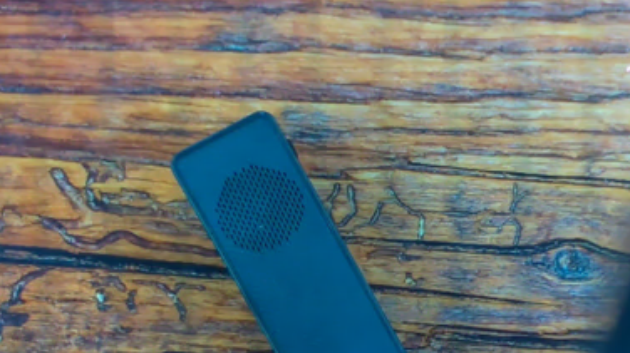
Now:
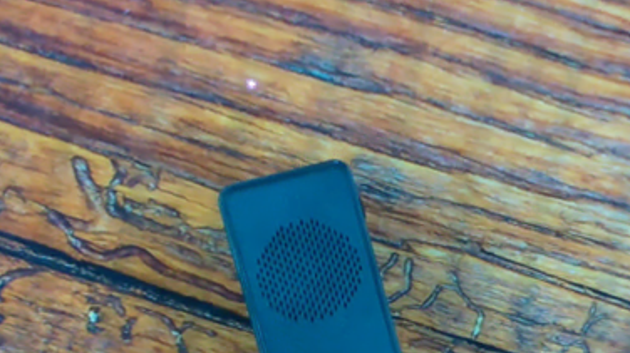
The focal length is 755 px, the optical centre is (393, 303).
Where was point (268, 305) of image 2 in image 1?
[233, 244]
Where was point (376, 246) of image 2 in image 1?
[318, 181]
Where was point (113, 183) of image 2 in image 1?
[88, 182]
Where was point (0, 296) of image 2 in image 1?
[21, 299]
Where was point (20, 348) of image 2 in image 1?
[48, 338]
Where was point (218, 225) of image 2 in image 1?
[182, 195]
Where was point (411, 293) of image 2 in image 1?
[358, 214]
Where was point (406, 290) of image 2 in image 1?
[353, 212]
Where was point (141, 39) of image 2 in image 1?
[82, 56]
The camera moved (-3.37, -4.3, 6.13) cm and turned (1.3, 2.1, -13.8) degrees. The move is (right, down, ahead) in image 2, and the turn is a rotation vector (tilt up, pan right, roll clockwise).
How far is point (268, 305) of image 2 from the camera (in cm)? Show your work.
Same point in image 1: (233, 244)
Lens distortion: small
Corrected for the turn = (233, 244) rotated by (-1.3, -2.1, 13.8) degrees = (221, 221)
Disparity in y = 221 − 305 = -84 px
Pixels from centre = 221 − 303 = -82 px
Depth = (focal length × move down − pixels from centre × move ahead) / disparity = (755 × (-4.3) − (-82) × 6.13) / (-84) = (-3246.5 − (-502.66)) / (-84) = -2743.84 / (-84) = 32.7 cm
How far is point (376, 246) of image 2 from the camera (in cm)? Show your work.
Same point in image 1: (318, 181)
Lens distortion: small
Corrected for the turn = (318, 181) rotated by (-1.3, -2.1, 13.8) degrees = (320, 180)
Disparity in y = 180 − 246 = -66 px
Pixels from centre = 180 − 303 = -123 px
Depth = (focal length × move down − pixels from centre × move ahead) / disparity = (755 × (-4.3) − (-123) × 6.13) / (-66) = (-3246.5 − (-753.99)) / (-66) = -2492.51 / (-66) = 37.8 cm
